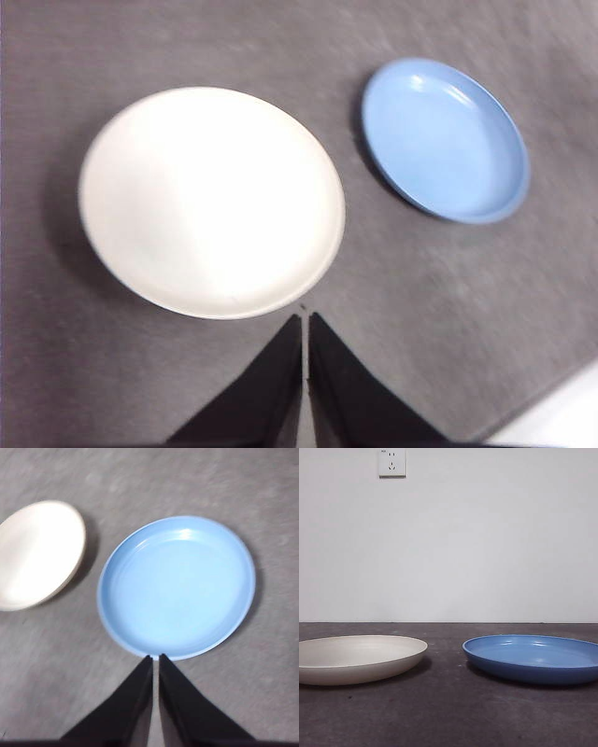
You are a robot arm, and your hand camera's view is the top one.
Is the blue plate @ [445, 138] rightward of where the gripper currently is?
Yes.
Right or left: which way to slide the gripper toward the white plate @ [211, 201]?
Left.
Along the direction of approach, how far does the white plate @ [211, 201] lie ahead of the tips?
235 mm.
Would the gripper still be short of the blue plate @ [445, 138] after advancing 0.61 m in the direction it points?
No.
